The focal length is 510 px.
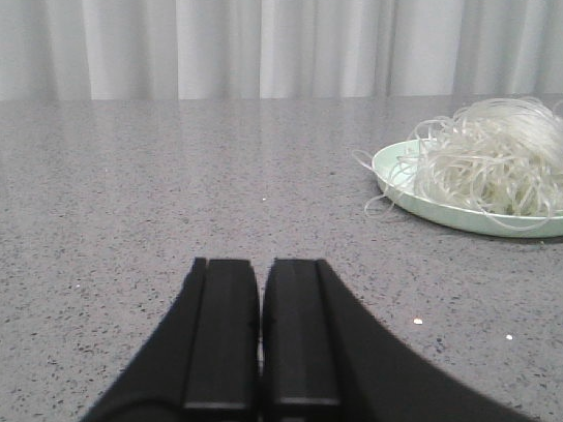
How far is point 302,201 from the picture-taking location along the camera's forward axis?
41.6 centimetres

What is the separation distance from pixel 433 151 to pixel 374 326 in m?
0.327

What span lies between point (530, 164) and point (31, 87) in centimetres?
70.5

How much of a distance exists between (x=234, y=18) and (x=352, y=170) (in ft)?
1.282

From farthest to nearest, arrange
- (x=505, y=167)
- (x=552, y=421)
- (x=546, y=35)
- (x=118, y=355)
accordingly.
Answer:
(x=546, y=35) → (x=505, y=167) → (x=118, y=355) → (x=552, y=421)

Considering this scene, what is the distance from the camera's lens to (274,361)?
0.085m

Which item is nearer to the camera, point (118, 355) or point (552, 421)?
point (552, 421)

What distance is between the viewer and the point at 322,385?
80 mm

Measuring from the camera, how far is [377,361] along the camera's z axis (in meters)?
0.077

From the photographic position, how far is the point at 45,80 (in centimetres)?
76.6

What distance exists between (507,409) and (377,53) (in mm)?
771

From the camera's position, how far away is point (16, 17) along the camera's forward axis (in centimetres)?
71.7

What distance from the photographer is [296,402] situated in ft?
0.252

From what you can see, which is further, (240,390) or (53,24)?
(53,24)

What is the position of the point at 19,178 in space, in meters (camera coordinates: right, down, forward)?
(-0.240, -0.030, 0.458)

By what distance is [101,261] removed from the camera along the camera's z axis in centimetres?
32.6

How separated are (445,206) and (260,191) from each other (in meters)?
0.153

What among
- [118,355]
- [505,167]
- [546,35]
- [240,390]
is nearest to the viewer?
[240,390]

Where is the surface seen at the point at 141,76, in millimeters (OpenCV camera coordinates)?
(-218, -210, 773)

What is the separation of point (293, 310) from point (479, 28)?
0.809 metres

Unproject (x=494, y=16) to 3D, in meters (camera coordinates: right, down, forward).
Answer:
(0.326, -0.300, 0.779)

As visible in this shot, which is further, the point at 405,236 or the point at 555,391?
the point at 405,236

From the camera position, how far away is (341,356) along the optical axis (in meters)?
0.081
